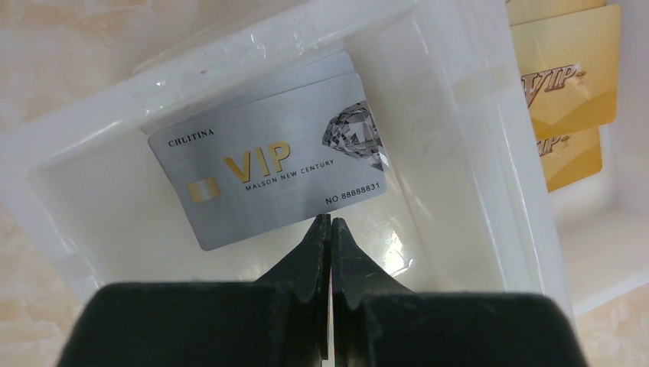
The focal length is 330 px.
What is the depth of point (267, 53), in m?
0.077
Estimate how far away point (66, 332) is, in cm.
17.0
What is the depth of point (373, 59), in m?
0.120
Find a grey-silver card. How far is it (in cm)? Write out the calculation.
Position in the image: (269, 164)
Edge pixels: (177, 192), (375, 129)
Apparent size = √((375 − 177)² + (192 − 129)²) = 208 px
True size ≈ 8.5 cm
Depth = focal length × true size / apparent size = 330 × 8.5 / 208 = 13.5 cm
